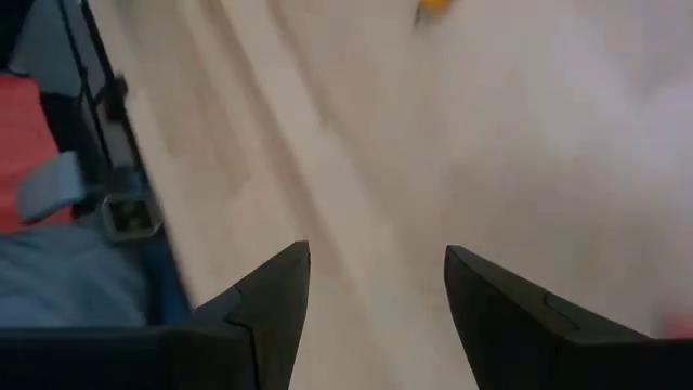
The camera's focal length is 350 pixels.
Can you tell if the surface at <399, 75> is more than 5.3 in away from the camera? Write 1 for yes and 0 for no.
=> 1
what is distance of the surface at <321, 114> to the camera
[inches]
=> 9.9
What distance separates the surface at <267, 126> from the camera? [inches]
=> 11.0
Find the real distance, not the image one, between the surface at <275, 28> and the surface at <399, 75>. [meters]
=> 0.116
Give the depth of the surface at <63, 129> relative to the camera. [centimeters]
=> 207.7
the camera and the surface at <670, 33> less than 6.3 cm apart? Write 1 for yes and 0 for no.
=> 0
